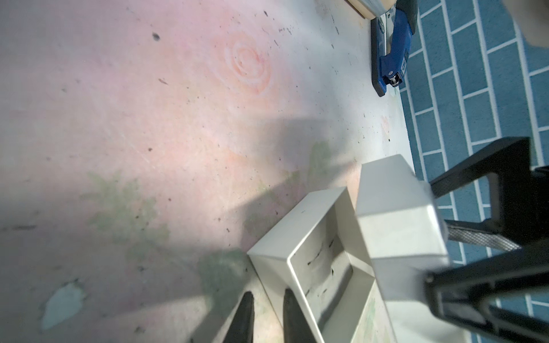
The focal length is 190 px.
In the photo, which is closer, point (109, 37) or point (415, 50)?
point (109, 37)

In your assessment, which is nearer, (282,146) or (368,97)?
(282,146)

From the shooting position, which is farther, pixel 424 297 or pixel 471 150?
pixel 471 150

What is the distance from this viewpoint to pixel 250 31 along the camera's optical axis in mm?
125

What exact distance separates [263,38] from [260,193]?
10.1cm

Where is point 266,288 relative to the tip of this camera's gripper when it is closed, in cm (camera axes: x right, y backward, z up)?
(-0.1, -1.0, -0.3)

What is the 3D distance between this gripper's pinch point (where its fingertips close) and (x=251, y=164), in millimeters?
64

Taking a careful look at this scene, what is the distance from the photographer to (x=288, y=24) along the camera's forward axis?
0.508 feet

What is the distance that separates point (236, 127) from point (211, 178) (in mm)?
32

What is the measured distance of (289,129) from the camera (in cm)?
14.1

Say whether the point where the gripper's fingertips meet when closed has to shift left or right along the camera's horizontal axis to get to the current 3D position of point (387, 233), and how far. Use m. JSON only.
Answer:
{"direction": "right", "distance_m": 0.049}

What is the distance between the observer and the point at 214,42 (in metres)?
0.105

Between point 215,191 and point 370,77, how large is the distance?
0.303m

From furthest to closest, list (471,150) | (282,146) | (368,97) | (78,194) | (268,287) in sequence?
(471,150), (368,97), (282,146), (268,287), (78,194)

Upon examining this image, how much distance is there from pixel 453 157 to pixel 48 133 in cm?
61.3

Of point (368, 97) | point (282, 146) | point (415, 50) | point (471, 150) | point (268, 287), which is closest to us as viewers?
point (268, 287)

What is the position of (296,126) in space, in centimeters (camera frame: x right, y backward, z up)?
(2.2, -14.7, 4.1)

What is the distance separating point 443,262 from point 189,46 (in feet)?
0.469

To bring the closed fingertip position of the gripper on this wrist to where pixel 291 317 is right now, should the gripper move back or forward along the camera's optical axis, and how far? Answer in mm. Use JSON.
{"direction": "back", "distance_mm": 21}

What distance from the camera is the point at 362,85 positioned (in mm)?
260

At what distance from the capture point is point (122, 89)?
75 millimetres

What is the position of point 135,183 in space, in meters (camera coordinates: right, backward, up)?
(-0.051, -0.074, 0.000)

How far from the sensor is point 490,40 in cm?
36.8

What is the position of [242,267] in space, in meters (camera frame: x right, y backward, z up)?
(-0.013, -0.101, -0.041)

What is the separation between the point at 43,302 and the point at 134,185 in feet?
0.128

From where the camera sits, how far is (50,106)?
0.061 meters

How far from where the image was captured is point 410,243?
0.077 m
